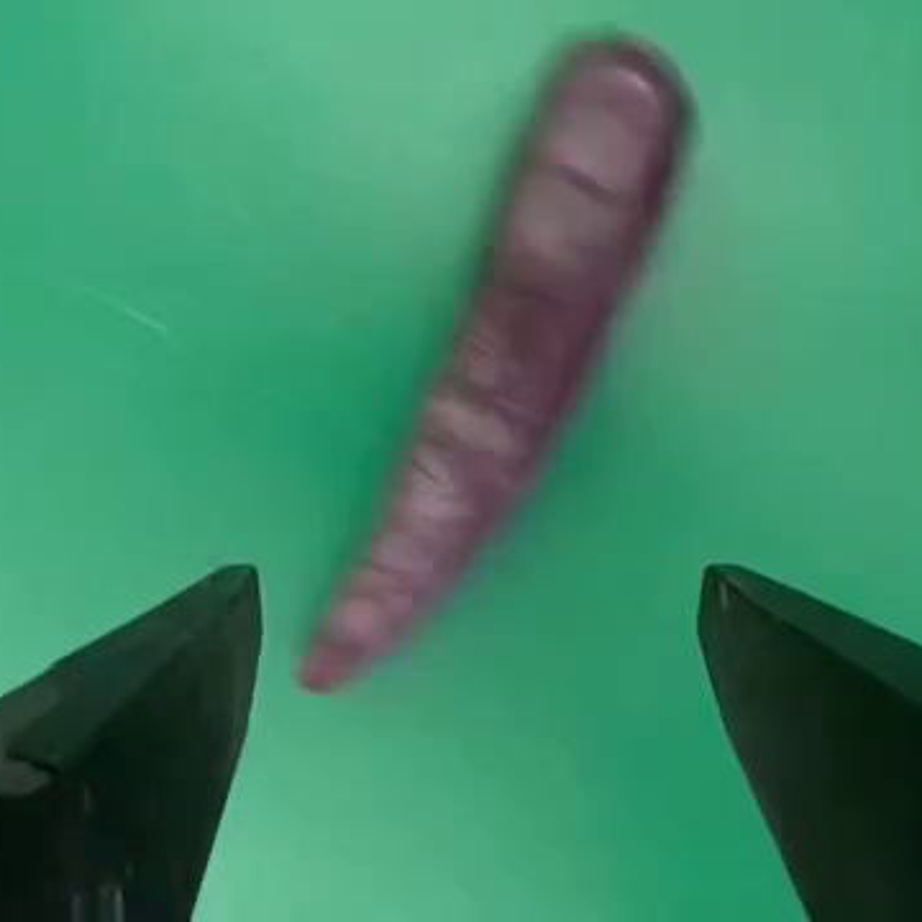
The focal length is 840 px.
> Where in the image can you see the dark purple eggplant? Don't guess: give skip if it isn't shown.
518,359
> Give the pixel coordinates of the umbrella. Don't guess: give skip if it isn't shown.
skip
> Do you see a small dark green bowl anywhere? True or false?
false
